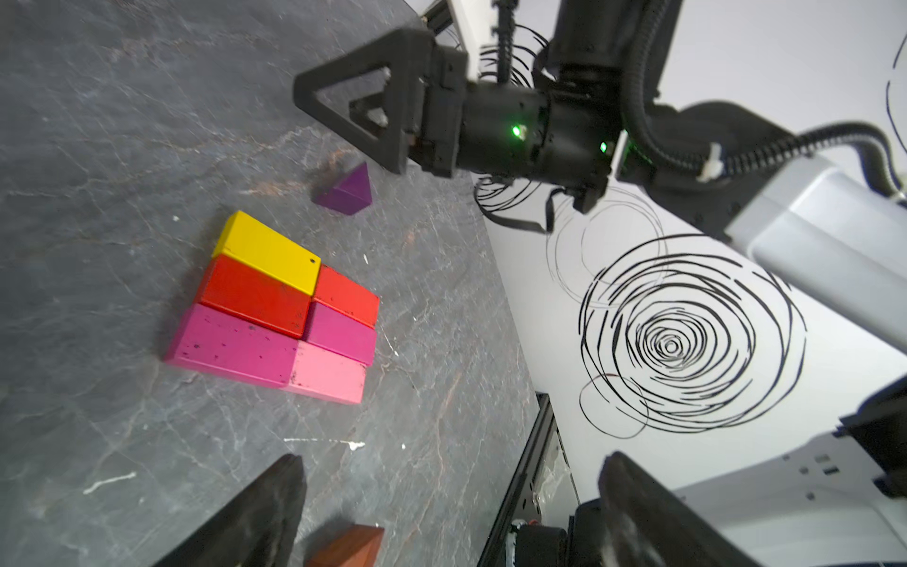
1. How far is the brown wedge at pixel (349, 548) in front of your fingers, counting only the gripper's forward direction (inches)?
1.8 in
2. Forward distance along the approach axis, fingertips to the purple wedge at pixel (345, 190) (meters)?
0.204 m
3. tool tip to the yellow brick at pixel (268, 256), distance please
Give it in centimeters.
17.5 cm
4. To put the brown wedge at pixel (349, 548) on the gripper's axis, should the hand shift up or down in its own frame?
down
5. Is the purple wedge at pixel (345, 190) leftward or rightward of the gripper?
left
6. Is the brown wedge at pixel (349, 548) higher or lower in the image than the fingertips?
lower
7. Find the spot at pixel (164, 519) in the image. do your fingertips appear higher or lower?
higher
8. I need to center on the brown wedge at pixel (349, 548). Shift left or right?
left
